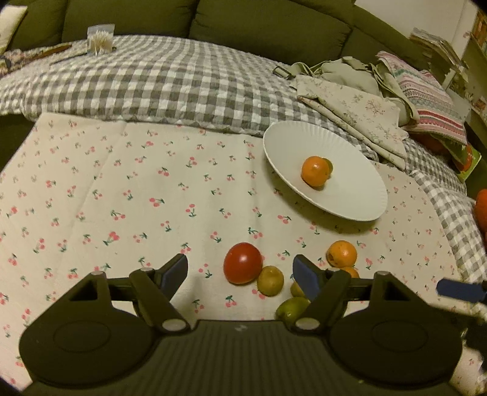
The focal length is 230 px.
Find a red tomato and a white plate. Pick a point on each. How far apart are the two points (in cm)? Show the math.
Red tomato: at (242, 264), depth ≈ 18.8 cm
White plate: at (354, 193), depth ≈ 32.5 cm
Difference in the image plane ≈ 19.0 cm
Depth difference = 32.5 - 18.8 = 13.7 cm
Straight-line distance = √(difference in the image plane² + depth difference²) = √(19.0² + 13.7²) = 23.4 cm
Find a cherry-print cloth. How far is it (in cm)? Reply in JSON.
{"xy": [115, 198], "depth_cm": 22.9}
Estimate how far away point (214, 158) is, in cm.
31.0
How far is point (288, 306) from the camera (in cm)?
17.8
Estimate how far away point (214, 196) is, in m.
0.264
